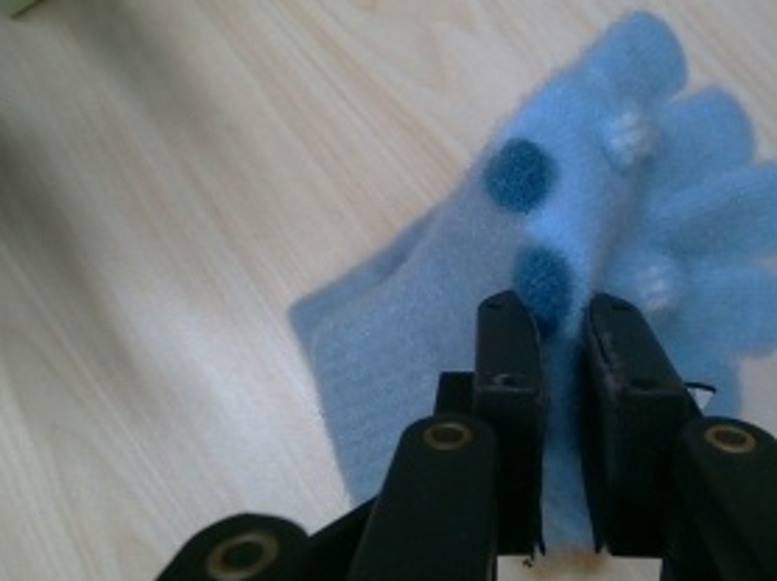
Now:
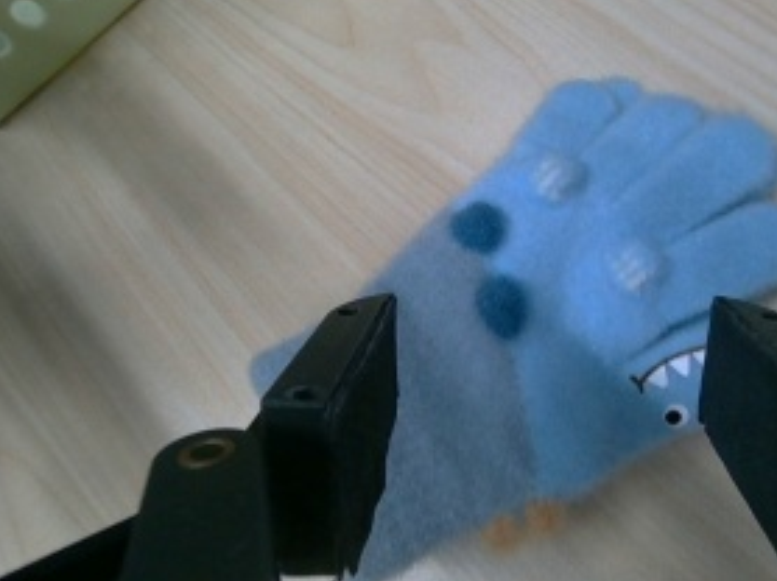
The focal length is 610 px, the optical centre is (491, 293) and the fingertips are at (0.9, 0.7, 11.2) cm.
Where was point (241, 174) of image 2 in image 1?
[256, 114]
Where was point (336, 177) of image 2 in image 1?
[345, 133]
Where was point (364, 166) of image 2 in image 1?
[371, 128]
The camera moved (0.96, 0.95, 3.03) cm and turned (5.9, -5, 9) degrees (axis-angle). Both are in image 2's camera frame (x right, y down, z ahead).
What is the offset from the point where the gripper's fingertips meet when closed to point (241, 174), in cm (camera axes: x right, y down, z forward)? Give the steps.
Match in image 1: (256, 114)
Lens distortion: small
Without the rotation = (256, 114) rotated by (-5.9, 5, -9) degrees = (301, 217)
Parallax in x = 301 - 241 = 60 px
Pixels from centre = 301 - 491 = -190 px
Depth = (focal length · move right - pixels from centre · move ahead) / parallax = (610 · 0.96 - (-190) · 3.03) / 60 = (585.6 - (-575.7)) / 60 = 1161.3 / 60 = 19.4 cm
Right of the camera = (x - centre x) · depth / focal length = (241 - 491) · 19.4 / 610 = -8.0 cm
Down from the camera = (y - centre y) · depth / focal length = (174 - 293) · 19.4 / 610 = -3.8 cm
Offset = (right, down, depth) - fingertips = (-8.0, -3.8, 19.4) - (0.9, 0.7, 11.2) = (-8.9, -4.5, 8.2) cm
If I closed now, would that point be between the fingertips? no
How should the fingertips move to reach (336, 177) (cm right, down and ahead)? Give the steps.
Match in image 1: (345, 133)
Lens distortion: small
Without the rotation = (345, 133) rotated by (-5.9, 5, -9) degrees = (385, 220)
Parallax in x = 385 - 336 = 49 px
Pixels from centre = 385 - 491 = -106 px
Depth = (focal length · move right - pixels from centre · move ahead) / parallax = (610 · 0.96 - (-106) · 3.03) / 49 = (585.6 - (-321.18)) / 49 = 906.78 / 49 = 18.5 cm
Right of the camera = (x - centre x) · depth / focal length = (336 - 491) · 18.5 / 610 = -4.7 cm
Down from the camera = (y - centre y) · depth / focal length = (177 - 293) · 18.5 / 610 = -3.5 cm
Offset = (right, down, depth) - fingertips = (-4.7, -3.5, 18.5) - (0.9, 0.7, 11.2) = (-5.6, -4.2, 7.3) cm
If I closed now, would that point be between the fingertips? no
